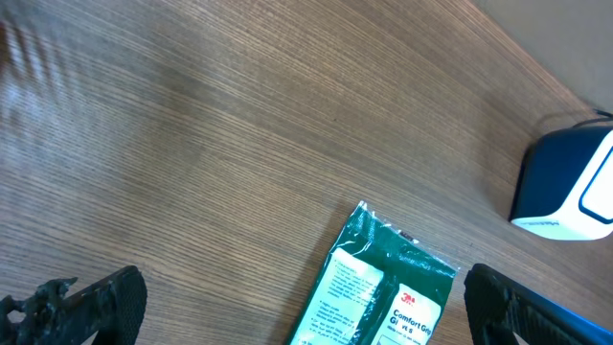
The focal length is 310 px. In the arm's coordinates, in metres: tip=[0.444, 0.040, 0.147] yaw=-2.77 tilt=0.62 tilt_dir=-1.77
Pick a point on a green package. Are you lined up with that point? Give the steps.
Green package: at (379, 292)
Where the gripper would land if lowered straight down: (231, 226)
Gap right in the picture ~ 0.129 m
Gap up in the picture ~ -0.061 m
Picture right, in the arm's axes = (cos(yaw), sin(yaw)) = (cos(-2.77), sin(-2.77)) = (-0.932, -0.363)
Picture up, in the arm's axes = (-sin(yaw), cos(yaw)) = (0.363, -0.932)
Move = gap right * picture right + gap up * picture up = 0.129 * (-0.932, -0.363) + (-0.061) * (0.363, -0.932) = (-0.142, 0.010) m
New position = tip + move = (0.444, 0.040) + (-0.142, 0.010) = (0.302, 0.050) m
Distance to move = sqrt((-0.142)**2 + 0.010**2) = 0.142 m
Lined up (within 0.02 m)? 0.142 >= 0.02, so no
